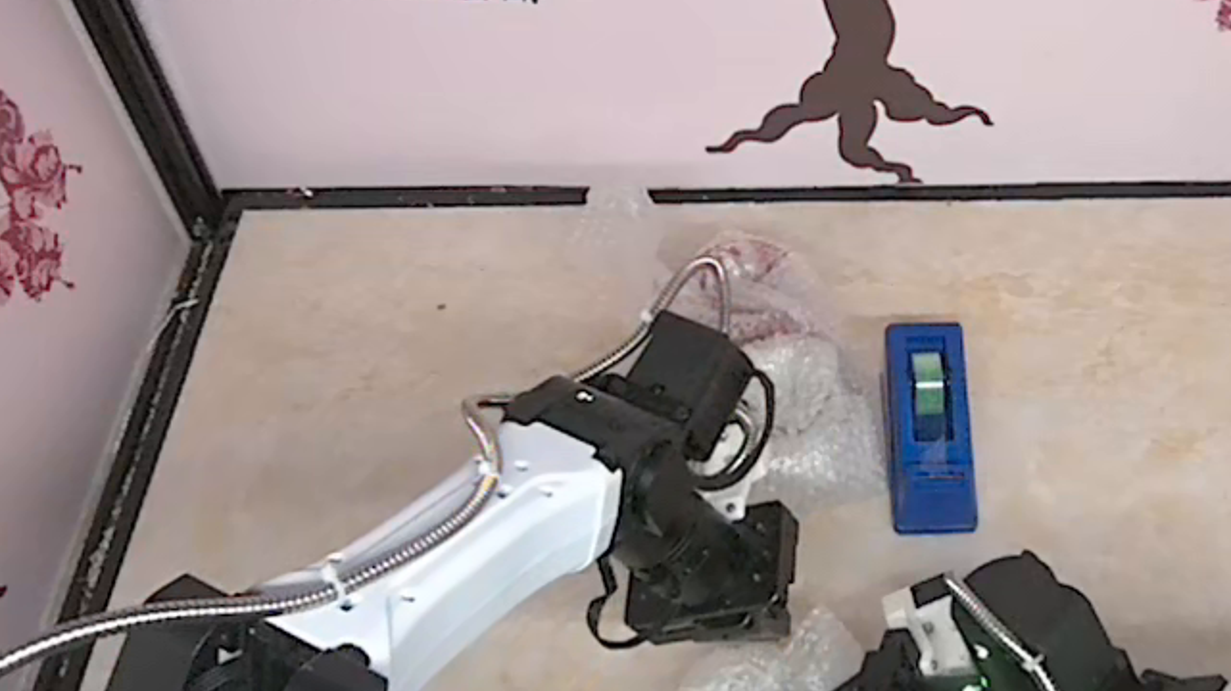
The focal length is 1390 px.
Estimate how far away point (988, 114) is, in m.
1.24
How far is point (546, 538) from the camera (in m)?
0.60
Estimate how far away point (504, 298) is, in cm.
116.4
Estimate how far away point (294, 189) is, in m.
1.26
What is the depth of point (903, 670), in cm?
77.9
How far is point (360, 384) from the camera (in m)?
1.10
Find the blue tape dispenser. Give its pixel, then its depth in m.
(934, 440), 1.001 m
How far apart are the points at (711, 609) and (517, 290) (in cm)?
45.6
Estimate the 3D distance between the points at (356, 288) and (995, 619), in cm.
69.4
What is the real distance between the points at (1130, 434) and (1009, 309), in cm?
14.9
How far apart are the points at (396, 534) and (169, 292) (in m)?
0.80
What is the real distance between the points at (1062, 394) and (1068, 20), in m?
0.32
